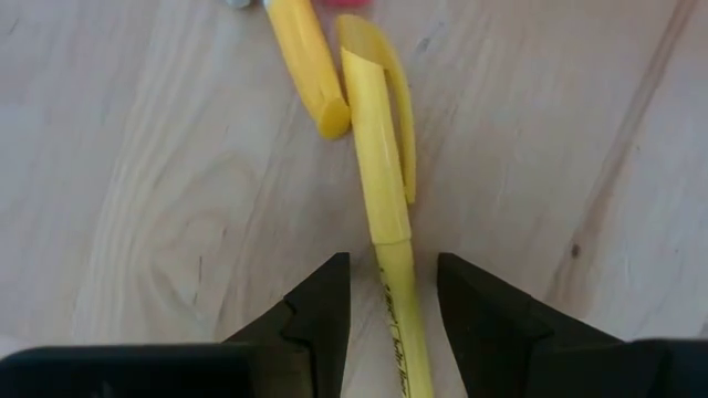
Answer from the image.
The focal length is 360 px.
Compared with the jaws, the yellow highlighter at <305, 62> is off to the left.
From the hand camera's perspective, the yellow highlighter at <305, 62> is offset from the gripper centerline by 2.3 inches up.
